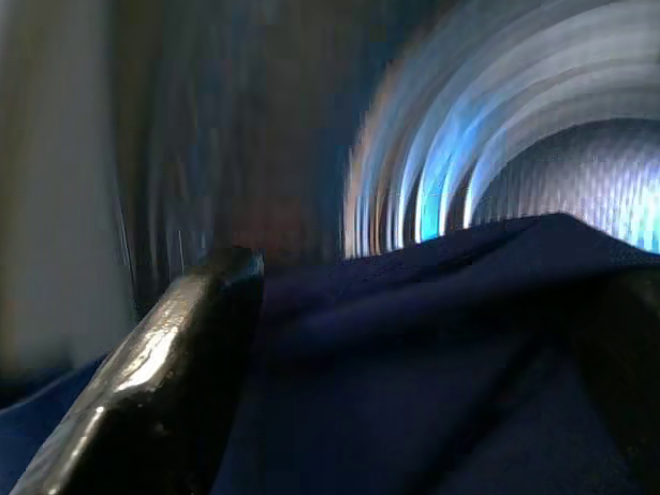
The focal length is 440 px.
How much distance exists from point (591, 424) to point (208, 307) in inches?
2.77

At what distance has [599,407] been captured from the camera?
0.245 feet

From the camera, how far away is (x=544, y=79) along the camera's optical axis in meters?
0.483

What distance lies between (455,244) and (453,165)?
0.447 meters

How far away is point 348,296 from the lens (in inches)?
3.47

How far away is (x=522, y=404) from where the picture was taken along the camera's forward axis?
3.49 inches

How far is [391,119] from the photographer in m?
0.496

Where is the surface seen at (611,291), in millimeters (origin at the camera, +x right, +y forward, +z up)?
(46, 71, -7)

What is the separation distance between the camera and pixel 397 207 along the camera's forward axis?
0.516 m

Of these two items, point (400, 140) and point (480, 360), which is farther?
point (400, 140)

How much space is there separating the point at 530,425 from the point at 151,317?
0.076m

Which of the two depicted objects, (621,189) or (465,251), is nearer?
(465,251)

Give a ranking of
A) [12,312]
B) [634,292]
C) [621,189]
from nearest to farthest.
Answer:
[634,292] < [12,312] < [621,189]

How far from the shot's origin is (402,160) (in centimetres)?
50.9

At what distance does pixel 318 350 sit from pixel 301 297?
0.038ft

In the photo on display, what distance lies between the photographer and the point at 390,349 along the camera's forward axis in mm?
91

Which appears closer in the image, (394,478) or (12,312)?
(394,478)

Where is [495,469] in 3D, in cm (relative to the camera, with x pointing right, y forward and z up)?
(3.3, 8.6, -4.4)

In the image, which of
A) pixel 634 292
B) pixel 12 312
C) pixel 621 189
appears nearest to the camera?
pixel 634 292

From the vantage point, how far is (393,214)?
0.515m

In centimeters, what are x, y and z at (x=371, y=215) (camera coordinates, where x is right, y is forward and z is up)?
(5.0, 51.2, 3.8)

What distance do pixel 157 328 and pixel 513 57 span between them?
0.526 m
